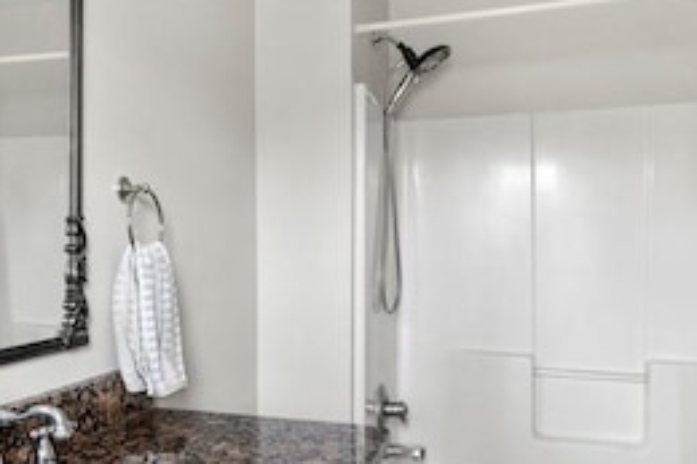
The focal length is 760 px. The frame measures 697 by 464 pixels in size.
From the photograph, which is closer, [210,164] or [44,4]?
[44,4]

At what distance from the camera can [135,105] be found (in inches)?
64.4

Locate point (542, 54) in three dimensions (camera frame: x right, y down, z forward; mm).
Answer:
(706, -669, 3174)

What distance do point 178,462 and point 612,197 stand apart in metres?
2.19

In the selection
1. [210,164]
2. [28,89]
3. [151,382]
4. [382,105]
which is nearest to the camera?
[28,89]

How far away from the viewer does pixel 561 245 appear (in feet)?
9.98

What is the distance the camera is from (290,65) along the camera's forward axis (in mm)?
2478

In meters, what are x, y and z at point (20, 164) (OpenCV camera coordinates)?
(-0.57, -0.12, 1.25)

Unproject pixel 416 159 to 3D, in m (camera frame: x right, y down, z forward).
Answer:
(0.24, -0.28, 3.17)

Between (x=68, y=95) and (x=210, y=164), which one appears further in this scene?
(x=210, y=164)

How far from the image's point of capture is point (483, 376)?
308cm

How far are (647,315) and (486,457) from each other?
30.5 inches

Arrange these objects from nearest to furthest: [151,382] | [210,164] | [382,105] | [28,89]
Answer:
[28,89]
[151,382]
[210,164]
[382,105]

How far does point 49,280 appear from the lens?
4.32 ft

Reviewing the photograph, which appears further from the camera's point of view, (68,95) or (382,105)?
(382,105)

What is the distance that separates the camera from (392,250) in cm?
296

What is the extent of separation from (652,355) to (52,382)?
230cm

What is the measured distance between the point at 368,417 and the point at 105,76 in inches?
57.5

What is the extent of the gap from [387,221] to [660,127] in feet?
3.27

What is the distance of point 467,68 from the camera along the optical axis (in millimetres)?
3217

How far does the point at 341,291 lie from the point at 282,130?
549mm

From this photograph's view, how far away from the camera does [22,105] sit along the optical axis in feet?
4.12

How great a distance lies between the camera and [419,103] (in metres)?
3.26
